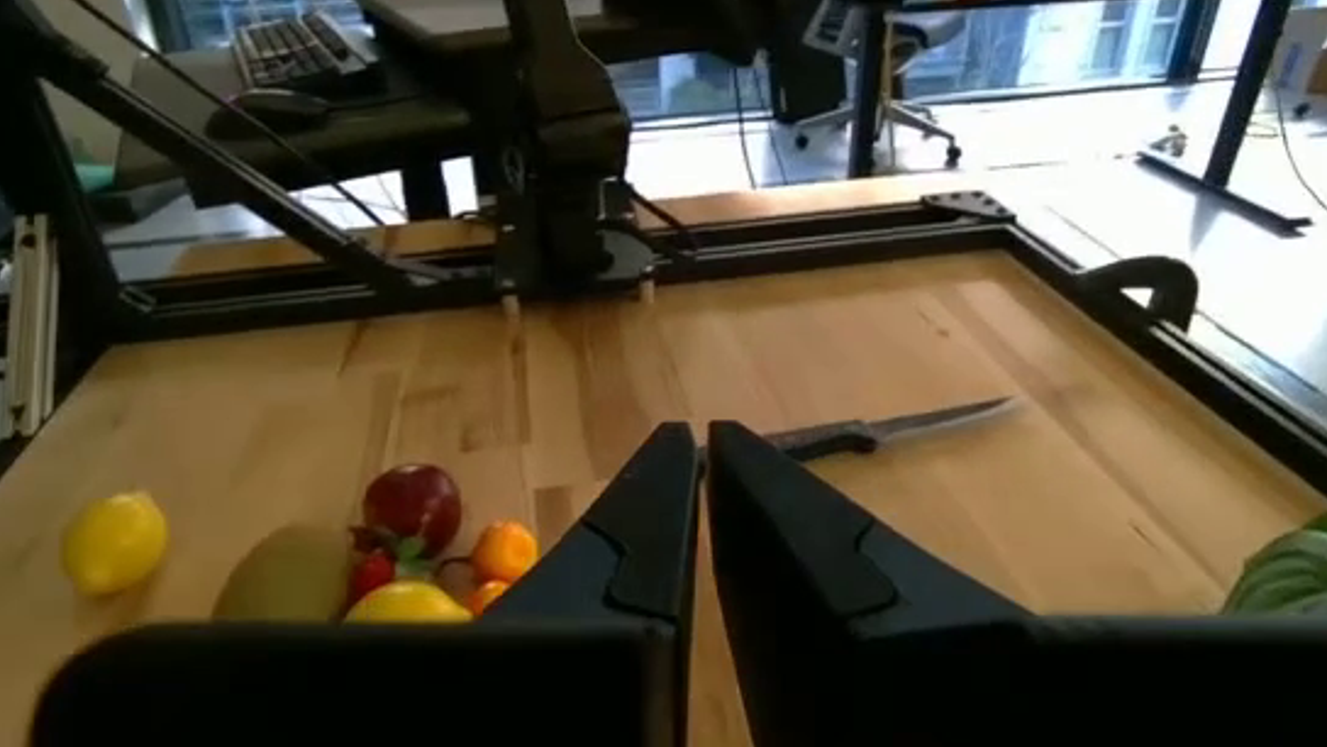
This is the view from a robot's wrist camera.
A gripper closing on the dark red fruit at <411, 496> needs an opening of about 4.4 cm.
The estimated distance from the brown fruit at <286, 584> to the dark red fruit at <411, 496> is 6.6 cm.
